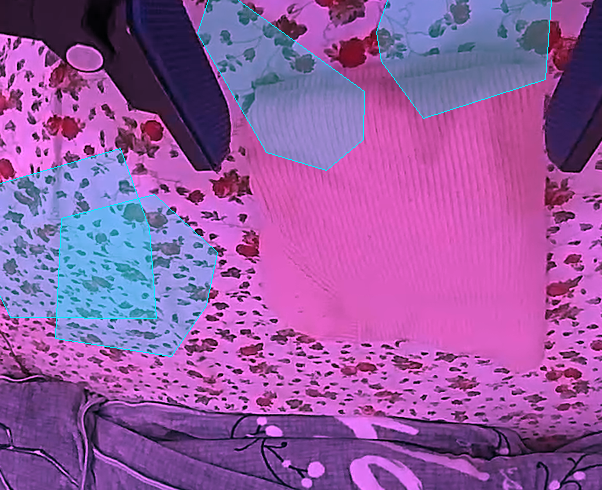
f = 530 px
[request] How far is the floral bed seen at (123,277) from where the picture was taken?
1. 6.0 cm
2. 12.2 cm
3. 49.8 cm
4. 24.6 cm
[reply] 3. 49.8 cm
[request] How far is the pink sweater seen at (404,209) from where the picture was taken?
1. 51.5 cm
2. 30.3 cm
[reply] 2. 30.3 cm
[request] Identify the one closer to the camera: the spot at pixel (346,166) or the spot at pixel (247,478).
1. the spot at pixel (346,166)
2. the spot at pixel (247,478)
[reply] 1. the spot at pixel (346,166)
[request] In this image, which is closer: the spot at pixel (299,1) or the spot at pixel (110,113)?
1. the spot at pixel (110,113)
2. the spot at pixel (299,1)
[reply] 2. the spot at pixel (299,1)
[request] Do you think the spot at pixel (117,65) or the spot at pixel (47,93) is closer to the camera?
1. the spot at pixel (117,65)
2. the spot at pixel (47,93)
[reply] 1. the spot at pixel (117,65)
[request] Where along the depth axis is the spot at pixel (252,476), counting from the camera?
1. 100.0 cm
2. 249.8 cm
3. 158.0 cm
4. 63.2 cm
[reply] 4. 63.2 cm
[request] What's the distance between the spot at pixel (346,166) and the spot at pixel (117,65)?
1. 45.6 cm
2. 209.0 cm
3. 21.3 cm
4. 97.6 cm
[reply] 3. 21.3 cm
